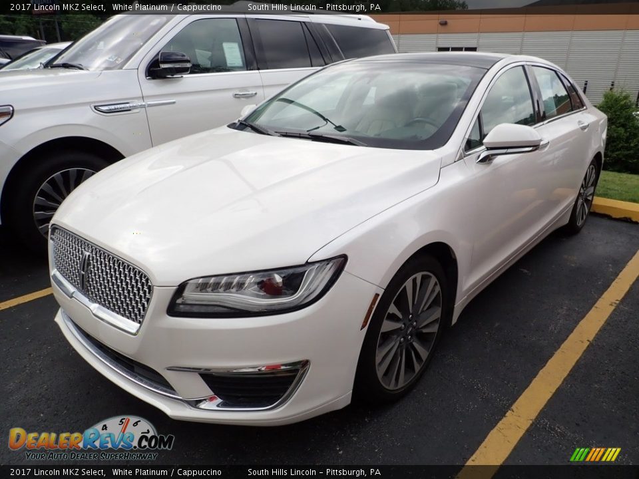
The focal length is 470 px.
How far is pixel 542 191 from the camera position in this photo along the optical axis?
3.32 meters

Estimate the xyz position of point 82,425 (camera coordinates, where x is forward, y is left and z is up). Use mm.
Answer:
(2191, 1103, -864)

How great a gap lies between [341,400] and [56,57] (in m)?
4.34

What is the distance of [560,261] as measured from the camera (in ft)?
13.1

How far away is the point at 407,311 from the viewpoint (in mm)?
2223

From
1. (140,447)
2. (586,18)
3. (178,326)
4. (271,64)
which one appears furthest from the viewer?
(586,18)

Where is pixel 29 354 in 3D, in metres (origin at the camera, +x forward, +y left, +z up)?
(2.70, 1.66, -0.66)

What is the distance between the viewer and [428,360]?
2500 millimetres

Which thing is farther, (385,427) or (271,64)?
(271,64)

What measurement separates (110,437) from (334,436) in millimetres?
1018

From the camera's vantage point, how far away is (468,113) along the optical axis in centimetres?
264

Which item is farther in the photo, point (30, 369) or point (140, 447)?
point (30, 369)

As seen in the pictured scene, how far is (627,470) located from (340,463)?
1221 millimetres

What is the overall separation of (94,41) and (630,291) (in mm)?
5057

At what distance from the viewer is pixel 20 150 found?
136 inches

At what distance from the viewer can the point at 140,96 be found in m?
4.04

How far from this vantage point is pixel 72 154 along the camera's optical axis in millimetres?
3785

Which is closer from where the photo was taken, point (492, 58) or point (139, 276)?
point (139, 276)

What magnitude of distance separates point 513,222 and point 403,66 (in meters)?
1.27

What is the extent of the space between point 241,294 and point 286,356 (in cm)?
28

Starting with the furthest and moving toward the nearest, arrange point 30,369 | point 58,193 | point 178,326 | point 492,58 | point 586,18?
point 586,18, point 58,193, point 492,58, point 30,369, point 178,326

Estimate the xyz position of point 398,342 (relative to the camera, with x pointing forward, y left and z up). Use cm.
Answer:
(221, -37, -49)

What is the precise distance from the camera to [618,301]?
3.38 metres
